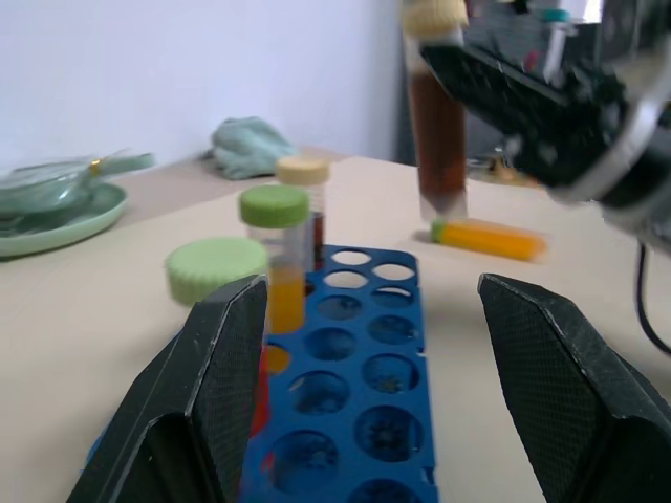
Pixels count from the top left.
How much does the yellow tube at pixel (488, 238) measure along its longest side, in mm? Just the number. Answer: 109
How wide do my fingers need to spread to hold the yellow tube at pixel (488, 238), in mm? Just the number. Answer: 30
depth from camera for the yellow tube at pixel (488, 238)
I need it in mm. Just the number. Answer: 408
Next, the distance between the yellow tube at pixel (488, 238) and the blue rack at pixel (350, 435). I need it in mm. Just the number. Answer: 297
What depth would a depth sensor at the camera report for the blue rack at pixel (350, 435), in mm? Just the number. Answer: 164
